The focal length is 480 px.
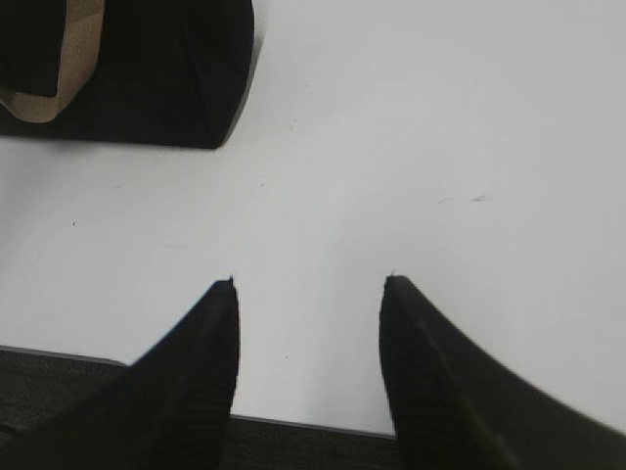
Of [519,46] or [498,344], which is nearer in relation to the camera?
[498,344]

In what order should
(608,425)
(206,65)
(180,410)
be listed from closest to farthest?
(180,410) < (608,425) < (206,65)

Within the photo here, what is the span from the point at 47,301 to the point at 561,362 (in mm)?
352

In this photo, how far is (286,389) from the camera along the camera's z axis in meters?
0.308

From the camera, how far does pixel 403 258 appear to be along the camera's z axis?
351mm

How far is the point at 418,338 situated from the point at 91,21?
333 millimetres

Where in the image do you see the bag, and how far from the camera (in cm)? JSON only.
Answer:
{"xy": [167, 79], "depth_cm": 35.4}

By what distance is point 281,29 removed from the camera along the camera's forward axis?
19.13 inches

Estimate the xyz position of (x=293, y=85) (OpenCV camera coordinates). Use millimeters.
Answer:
(-20, -122, 445)

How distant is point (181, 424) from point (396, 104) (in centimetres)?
39.4

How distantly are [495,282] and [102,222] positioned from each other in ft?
0.976

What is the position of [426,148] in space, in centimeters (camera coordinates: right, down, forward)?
(9.4, -5.8, 40.3)

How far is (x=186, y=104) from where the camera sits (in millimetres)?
369

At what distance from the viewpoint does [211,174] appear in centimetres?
39.6

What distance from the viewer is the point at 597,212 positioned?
36.7 centimetres

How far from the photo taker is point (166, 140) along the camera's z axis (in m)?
0.403

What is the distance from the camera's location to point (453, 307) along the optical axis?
13.06 inches

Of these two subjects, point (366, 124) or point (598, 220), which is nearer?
point (598, 220)
